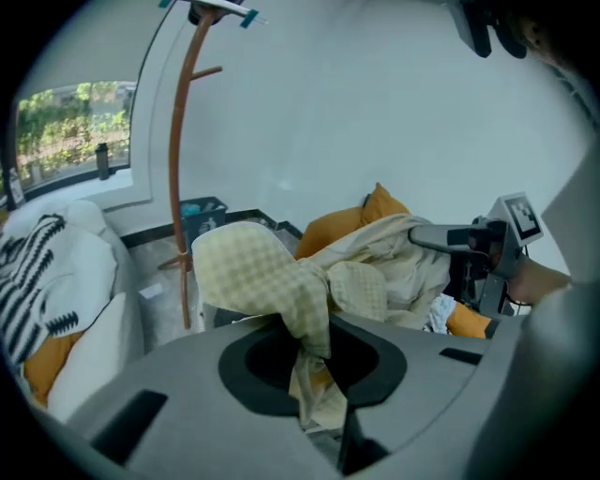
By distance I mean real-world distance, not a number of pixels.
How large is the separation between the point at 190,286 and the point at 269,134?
1086 mm

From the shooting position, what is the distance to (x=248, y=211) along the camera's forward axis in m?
1.186

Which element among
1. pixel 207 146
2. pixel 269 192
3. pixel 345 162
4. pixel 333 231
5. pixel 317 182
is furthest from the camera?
pixel 269 192

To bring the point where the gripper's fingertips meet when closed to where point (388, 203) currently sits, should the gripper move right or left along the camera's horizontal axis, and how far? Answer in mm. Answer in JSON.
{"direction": "right", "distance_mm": 383}

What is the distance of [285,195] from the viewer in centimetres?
116.7

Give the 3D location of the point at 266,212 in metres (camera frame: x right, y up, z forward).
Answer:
(-0.339, 0.261, 1.277)

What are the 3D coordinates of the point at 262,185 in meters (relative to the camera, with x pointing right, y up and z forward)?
(-0.342, 0.469, 1.133)

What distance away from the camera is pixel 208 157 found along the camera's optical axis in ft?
2.251

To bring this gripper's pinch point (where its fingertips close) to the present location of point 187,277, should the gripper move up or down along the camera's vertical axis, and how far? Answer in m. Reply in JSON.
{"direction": "down", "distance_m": 0.135}

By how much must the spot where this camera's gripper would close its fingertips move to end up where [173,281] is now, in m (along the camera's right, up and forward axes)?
(-0.662, -0.155, 0.447)

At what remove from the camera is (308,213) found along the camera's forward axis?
1112mm

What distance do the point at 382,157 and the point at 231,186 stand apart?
1.029 m

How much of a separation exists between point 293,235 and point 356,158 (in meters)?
0.784

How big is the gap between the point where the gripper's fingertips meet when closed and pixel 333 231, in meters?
0.326

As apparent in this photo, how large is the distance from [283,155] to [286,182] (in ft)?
0.748

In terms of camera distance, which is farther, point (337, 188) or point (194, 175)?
point (337, 188)

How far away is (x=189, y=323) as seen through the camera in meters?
0.458

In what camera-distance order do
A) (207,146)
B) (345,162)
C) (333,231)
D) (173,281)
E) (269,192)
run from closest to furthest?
(333,231), (173,281), (207,146), (345,162), (269,192)

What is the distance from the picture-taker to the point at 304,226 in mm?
1164

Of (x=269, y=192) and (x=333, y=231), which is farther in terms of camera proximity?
(x=269, y=192)

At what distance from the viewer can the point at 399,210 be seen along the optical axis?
0.578m

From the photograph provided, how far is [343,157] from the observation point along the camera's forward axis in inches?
33.85

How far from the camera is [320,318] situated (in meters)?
0.082

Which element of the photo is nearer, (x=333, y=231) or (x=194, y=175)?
(x=333, y=231)

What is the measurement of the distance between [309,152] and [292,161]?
15.9cm

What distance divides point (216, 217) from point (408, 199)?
1.148 m

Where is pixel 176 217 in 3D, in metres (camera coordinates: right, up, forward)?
(-0.429, 0.077, 0.386)
